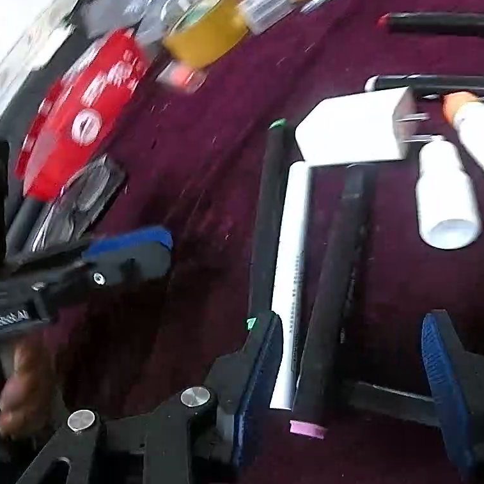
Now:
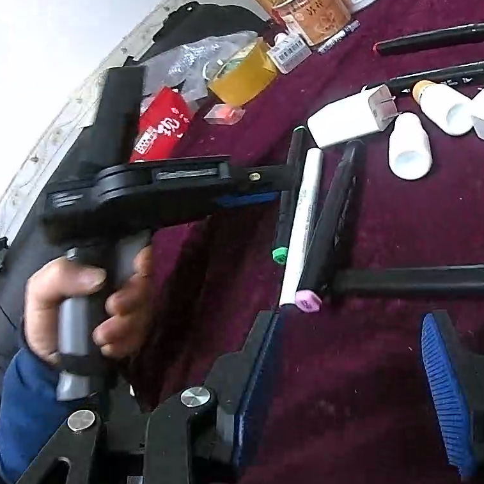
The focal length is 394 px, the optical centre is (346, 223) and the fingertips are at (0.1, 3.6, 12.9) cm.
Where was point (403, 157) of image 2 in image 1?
[442, 226]
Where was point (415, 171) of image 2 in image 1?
[455, 241]
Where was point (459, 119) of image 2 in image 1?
out of view
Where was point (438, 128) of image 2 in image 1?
out of view
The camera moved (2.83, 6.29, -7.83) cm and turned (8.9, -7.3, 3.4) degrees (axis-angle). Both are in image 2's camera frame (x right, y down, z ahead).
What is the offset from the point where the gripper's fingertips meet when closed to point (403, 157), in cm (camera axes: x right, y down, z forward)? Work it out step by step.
Same point in image 1: (442, 226)
Lens distortion: small
Without the rotation = (442, 226) rotated by (-8.9, 7.3, -3.4) degrees = (501, 282)
Shift in y = 282 − 157 = 125 px
Pixels from centre = 282 − 223 = 59 px
Depth = (focal length × move down − pixels from centre × move ahead) / shift = (394 × 6.29 − 59 × (-7.83)) / 125 = (2478.26 − (-461.97)) / 125 = 2940.23 / 125 = 23.5 cm
Right of the camera = (x − centre x) × depth / focal length = (403 − 346) × 23.5 / 394 = 3.4 cm
Down from the camera = (y − centre y) × depth / focal length = (157 − 223) × 23.5 / 394 = -3.9 cm
Offset = (right, down, depth) − fingertips = (3.4, -3.9, 23.5) − (0.1, 3.6, 12.9) = (3.3, -7.5, 10.6) cm
Between the fingers? no
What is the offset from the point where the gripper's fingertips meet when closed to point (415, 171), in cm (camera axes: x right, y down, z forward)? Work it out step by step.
Same point in image 1: (455, 241)
Lens distortion: small
Without the rotation = (455, 241) rotated by (-8.9, 7.3, -3.4) degrees = (517, 297)
Shift in y = 297 − 171 = 126 px
Pixels from centre = 297 − 223 = 74 px
Depth = (focal length × move down − pixels from centre × move ahead) / shift = (394 × 6.29 − 74 × (-7.83)) / 126 = (2478.26 − (-579.42)) / 126 = 3057.68 / 126 = 24.3 cm
Right of the camera = (x − centre x) × depth / focal length = (415 − 346) × 24.3 / 394 = 4.3 cm
Down from the camera = (y − centre y) × depth / focal length = (171 − 223) × 24.3 / 394 = -3.2 cm
Offset = (right, down, depth) − fingertips = (4.3, -3.2, 24.3) − (0.1, 3.6, 12.9) = (4.2, -6.8, 11.4) cm
Between the fingers? no
